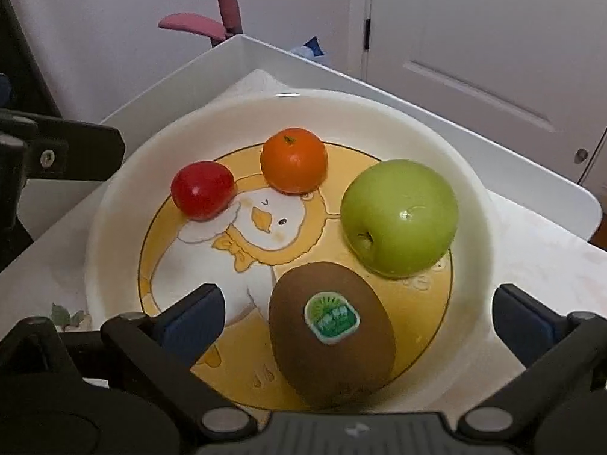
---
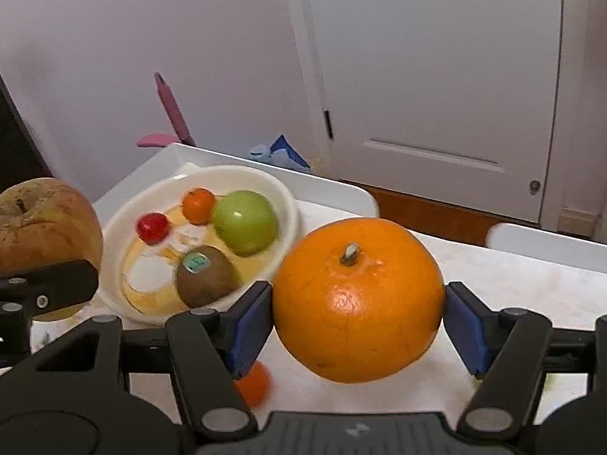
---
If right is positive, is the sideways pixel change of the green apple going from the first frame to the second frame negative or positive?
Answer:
Negative.
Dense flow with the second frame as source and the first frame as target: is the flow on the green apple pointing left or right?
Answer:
Right.
